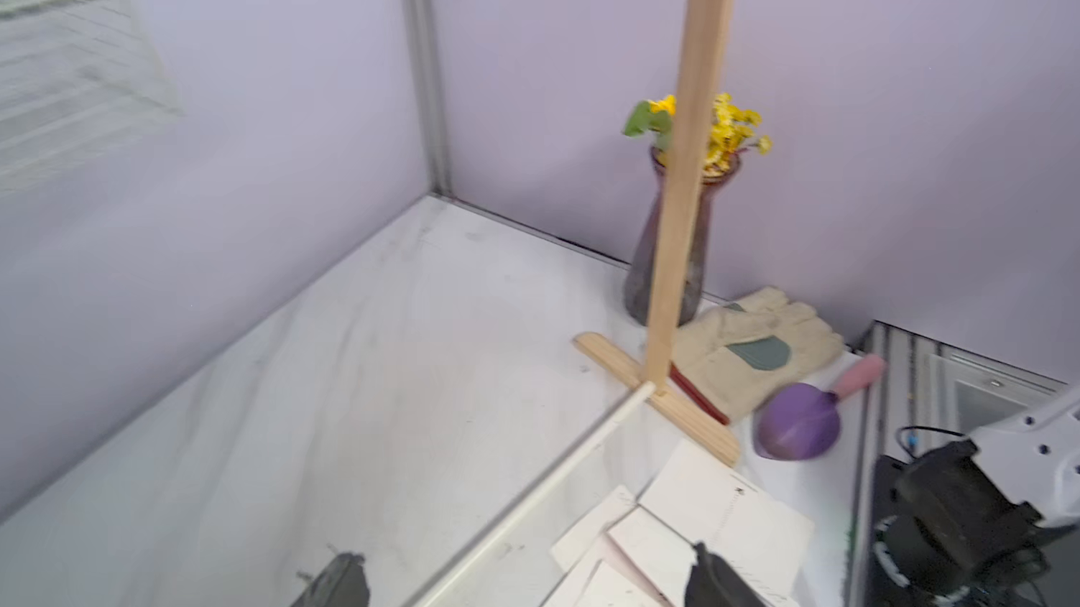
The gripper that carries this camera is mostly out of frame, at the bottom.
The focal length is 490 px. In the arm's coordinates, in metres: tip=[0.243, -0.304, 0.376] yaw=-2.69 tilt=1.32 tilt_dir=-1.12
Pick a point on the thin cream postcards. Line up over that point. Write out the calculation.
Thin cream postcards: pixel (727, 509)
Going straight down, the gripper lands: below the picture
Error right in the picture ≈ 0.194 m
Error up in the picture ≈ 0.197 m
Picture right, in the arm's axes = (cos(yaw), sin(yaw)) = (cos(-2.69), sin(-2.69)) = (-0.900, -0.436)
Picture up, in the arm's axes = (-sin(yaw), cos(yaw)) = (0.436, -0.900)
Move = error right × picture right + error up × picture up = 0.194 × (-0.900, -0.436) + 0.197 × (0.436, -0.900) = (-0.089, -0.262) m
New position = tip + move = (0.243, -0.304) + (-0.089, -0.262) = (0.154, -0.566) m
Distance to move = √((-0.089)² + (-0.262)²) = 0.277 m
Lined up to begin with (within 0.02 m)? 0.277 ≥ 0.02, so no
